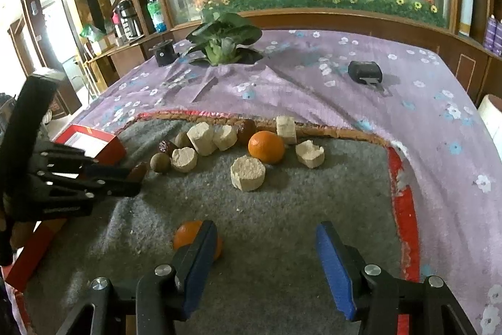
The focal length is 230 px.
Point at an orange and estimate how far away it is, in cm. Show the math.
Location: (265, 146)
Edge pixels: (250, 138), (283, 155)
Apparent span = √((283 - 250)² + (155 - 138)²) = 37 px
Real span ≈ 3.4 cm
Distance = focal length × real span / apparent span = 230 × 3.4 / 37 = 21.1 cm
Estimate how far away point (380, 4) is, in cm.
84.9
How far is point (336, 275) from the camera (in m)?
0.08
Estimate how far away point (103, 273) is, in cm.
15.3
